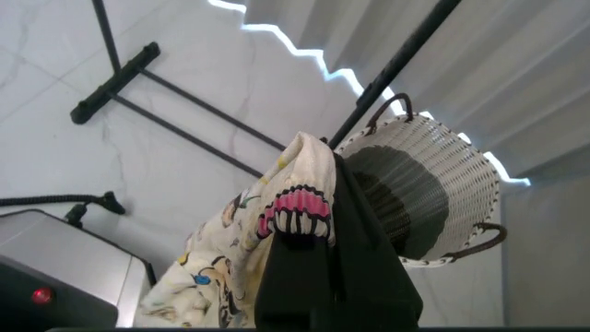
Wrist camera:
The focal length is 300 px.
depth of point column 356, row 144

67.2 cm

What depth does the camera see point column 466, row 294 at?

108.3 cm

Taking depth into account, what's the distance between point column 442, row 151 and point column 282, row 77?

69.4 cm

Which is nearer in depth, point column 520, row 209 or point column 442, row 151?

point column 442, row 151

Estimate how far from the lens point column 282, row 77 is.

122.3 cm

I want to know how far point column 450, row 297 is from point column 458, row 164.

54.6 cm

